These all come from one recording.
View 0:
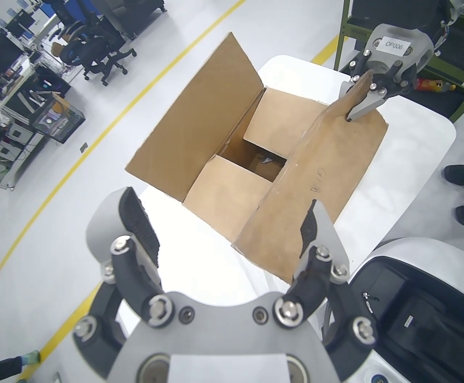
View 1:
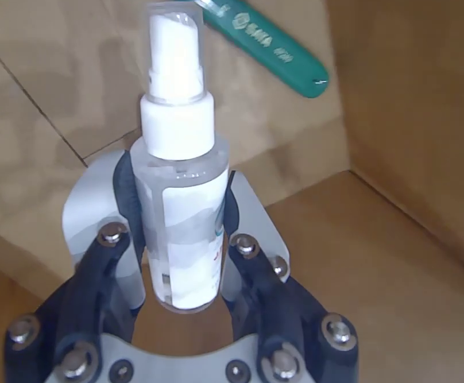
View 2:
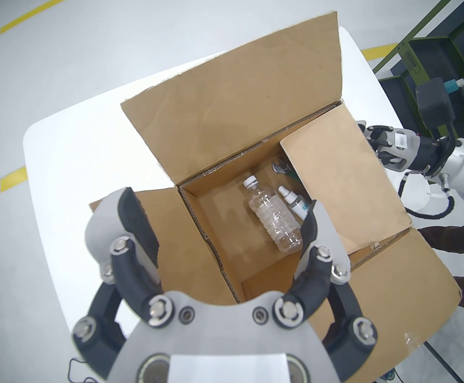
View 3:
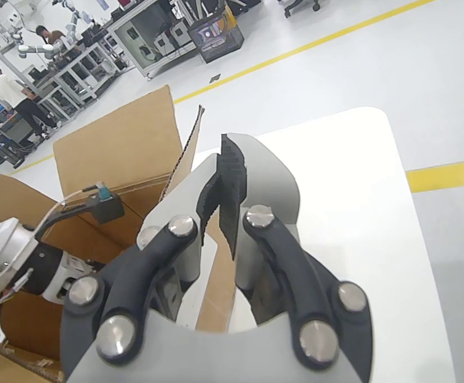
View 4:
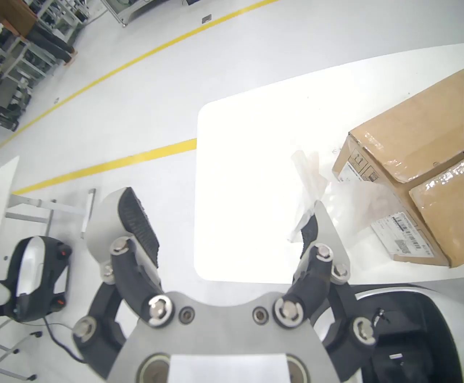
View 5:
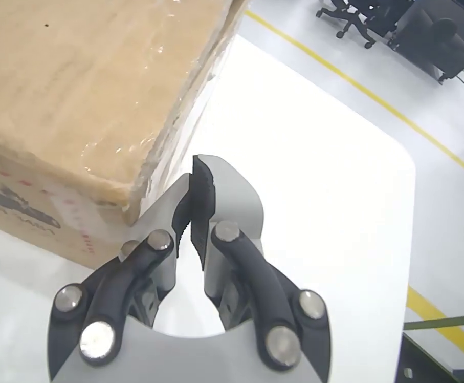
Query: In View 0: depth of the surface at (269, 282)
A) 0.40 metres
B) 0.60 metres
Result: A
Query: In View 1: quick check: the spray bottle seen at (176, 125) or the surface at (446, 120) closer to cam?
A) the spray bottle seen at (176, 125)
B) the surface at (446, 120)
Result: A
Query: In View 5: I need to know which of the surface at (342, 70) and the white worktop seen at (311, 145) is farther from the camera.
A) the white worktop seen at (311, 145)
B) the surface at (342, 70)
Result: B
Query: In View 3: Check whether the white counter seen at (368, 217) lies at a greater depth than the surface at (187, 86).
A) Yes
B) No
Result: B
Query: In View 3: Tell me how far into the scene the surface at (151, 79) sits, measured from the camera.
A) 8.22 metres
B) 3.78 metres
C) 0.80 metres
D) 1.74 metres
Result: B
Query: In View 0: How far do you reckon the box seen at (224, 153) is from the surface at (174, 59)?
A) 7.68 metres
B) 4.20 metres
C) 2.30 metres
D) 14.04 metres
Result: C
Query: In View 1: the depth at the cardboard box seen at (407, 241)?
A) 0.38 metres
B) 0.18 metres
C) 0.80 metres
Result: B
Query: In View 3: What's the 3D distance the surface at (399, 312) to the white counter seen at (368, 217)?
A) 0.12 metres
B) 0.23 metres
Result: A
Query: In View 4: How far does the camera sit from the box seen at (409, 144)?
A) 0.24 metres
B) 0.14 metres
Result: A
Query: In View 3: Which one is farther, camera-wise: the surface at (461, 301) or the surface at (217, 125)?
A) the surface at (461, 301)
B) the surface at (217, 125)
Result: B
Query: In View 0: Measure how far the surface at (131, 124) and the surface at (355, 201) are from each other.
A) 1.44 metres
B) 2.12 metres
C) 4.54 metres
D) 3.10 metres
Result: B
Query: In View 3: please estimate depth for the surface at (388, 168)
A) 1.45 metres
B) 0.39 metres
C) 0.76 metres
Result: B
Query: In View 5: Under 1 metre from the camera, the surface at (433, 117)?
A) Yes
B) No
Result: B
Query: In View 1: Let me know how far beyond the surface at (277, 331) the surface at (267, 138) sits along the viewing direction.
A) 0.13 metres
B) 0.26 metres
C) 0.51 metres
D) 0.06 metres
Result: A
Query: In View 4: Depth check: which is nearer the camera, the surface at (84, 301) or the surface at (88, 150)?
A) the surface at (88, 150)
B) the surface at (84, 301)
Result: B
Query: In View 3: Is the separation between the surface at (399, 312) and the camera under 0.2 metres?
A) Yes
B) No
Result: B
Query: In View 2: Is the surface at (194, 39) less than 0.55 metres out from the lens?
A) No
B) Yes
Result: A
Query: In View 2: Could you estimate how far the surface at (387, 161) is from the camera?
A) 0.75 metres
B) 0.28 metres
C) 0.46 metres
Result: B
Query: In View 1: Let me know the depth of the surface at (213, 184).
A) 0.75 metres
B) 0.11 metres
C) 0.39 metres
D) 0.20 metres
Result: B
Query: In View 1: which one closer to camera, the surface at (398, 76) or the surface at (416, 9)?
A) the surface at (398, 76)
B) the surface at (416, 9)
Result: B
